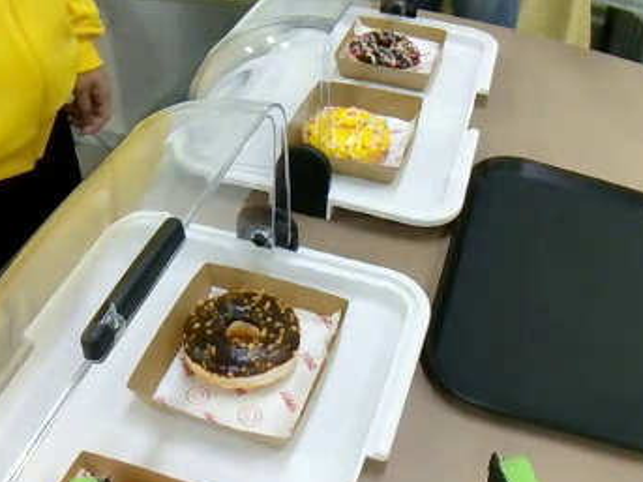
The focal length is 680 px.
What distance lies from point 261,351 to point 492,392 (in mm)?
188

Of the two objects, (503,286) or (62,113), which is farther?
(62,113)

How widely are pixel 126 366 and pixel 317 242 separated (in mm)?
220

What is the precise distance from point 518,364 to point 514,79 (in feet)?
1.65

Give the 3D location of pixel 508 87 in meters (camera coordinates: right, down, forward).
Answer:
(0.259, -0.211, 0.898)

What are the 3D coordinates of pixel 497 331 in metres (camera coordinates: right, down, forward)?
(0.154, 0.076, 0.575)

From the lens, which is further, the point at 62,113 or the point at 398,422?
the point at 62,113

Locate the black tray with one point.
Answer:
(572, 293)

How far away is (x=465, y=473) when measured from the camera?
1.550 ft

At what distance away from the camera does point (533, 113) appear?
84.9 cm

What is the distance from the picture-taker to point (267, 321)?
53.3 centimetres

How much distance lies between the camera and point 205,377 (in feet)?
1.62

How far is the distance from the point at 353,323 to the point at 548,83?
543 millimetres

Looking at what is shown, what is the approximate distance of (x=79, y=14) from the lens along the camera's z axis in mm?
780

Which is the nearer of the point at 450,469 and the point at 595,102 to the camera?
the point at 450,469

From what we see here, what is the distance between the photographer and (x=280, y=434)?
0.49 m

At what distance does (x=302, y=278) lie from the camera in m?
0.59

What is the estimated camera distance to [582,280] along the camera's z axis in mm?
629
